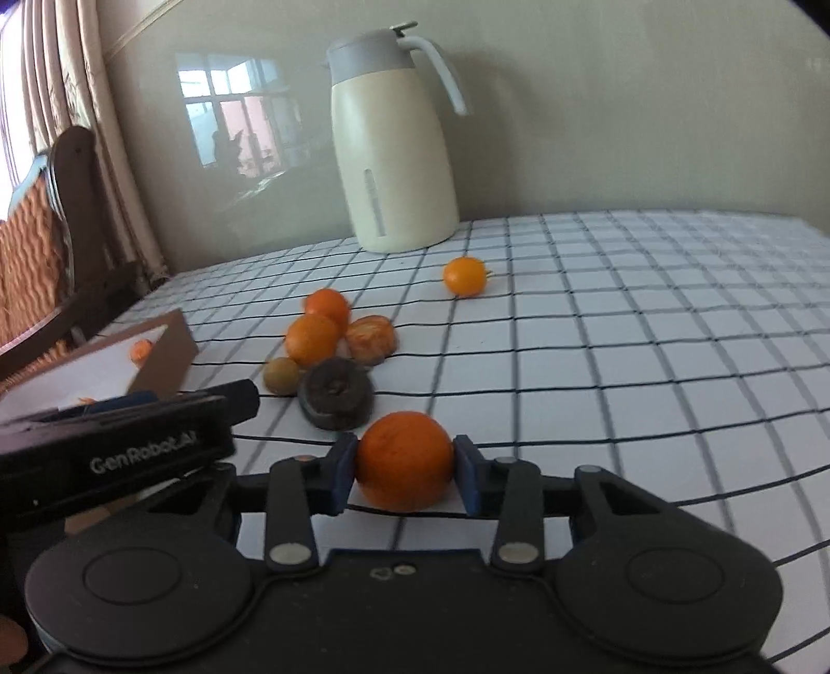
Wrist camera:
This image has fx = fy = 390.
The width across the brown fruit at [370, 338] works out to 3.3 centimetres.
The breadth of the orange at [404, 452] is about 3.2 centimetres.
The direct distance between the orange at [404, 452] and the cream thermos jug at [393, 162] works out to 35.4 centimetres.
Of the cream thermos jug and the orange at [404, 452], the more remote from the camera is the cream thermos jug.
